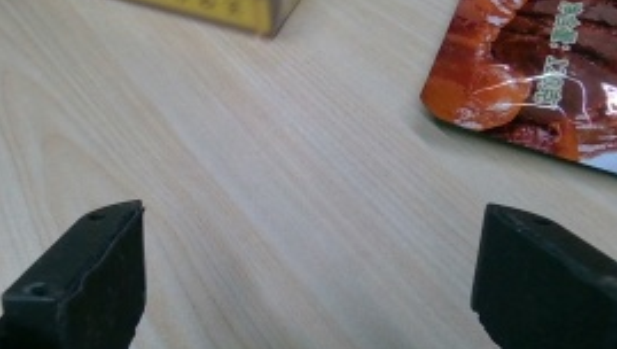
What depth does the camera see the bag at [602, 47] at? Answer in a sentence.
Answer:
In camera coordinates, the bag at [602, 47] has a depth of 17.1 cm.
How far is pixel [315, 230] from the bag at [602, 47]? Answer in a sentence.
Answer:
A string stretched from pixel [315, 230] to the bag at [602, 47] would measure 11.1 cm.
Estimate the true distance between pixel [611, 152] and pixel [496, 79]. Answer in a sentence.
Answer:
From pixel [611, 152] to pixel [496, 79] it is 4.0 cm.
